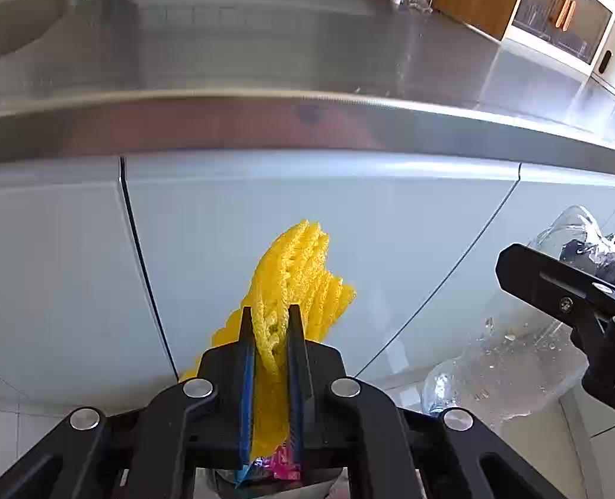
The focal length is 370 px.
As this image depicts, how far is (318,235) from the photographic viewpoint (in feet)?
0.46

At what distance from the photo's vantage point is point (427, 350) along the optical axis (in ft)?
2.43

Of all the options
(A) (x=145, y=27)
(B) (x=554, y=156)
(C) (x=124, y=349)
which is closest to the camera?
(A) (x=145, y=27)

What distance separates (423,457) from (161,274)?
0.30 m

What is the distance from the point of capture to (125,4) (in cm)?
26.6

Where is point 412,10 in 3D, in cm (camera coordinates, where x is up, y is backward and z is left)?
(34.0, -43.2, -16.1)

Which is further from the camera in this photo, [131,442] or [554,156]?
[554,156]

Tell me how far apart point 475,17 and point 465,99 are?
366mm

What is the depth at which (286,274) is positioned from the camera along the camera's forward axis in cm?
12.2

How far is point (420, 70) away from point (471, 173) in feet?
0.34

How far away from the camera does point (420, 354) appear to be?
0.75m

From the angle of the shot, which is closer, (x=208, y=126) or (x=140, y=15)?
(x=208, y=126)

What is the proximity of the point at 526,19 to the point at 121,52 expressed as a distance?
0.70 m

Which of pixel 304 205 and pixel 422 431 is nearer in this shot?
pixel 422 431

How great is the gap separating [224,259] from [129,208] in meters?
0.10

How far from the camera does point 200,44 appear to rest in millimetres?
212

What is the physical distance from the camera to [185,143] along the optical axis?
19.2cm

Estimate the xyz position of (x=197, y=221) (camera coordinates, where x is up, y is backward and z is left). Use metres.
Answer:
(0.021, -0.271, 0.084)

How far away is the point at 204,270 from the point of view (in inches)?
12.83

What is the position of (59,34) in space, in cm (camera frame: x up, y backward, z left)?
(17.3, -20.6, 19.7)

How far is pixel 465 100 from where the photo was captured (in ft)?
0.78

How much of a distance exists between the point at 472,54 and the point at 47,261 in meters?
0.49

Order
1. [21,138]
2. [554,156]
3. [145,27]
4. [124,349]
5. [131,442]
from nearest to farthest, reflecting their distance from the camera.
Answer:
[131,442] → [21,138] → [145,27] → [554,156] → [124,349]
